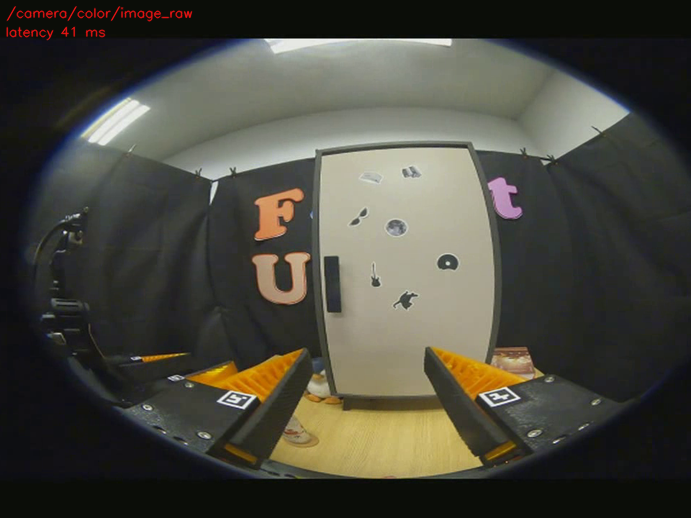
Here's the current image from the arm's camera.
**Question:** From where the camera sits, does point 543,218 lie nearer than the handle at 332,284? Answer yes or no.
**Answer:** no

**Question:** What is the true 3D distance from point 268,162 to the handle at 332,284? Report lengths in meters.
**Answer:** 1.91

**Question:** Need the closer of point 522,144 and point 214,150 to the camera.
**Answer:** point 522,144

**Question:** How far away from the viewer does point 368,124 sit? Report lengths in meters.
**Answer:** 1.80

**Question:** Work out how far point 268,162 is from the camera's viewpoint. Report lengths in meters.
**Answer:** 1.91

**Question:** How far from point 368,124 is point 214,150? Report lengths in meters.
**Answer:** 1.68

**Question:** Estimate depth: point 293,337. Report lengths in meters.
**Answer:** 1.13

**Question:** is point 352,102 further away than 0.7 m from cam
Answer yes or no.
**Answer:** yes

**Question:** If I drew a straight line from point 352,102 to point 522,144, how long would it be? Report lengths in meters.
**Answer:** 1.69

